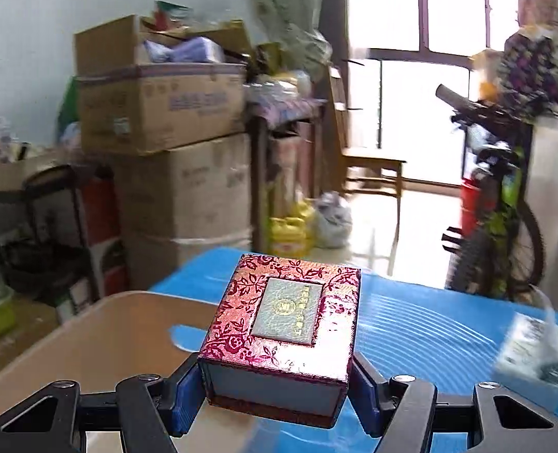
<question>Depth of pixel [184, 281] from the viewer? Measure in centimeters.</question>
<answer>Looks like 63 cm.</answer>
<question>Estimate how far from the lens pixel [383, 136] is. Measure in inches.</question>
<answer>Depth: 120 in.</answer>
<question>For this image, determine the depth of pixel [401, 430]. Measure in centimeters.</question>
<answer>About 7 cm from the camera.</answer>
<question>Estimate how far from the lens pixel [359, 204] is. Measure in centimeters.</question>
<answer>Around 245 cm.</answer>
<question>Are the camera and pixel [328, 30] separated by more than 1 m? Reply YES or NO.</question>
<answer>YES.</answer>
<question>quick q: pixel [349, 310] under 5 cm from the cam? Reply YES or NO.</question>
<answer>NO.</answer>
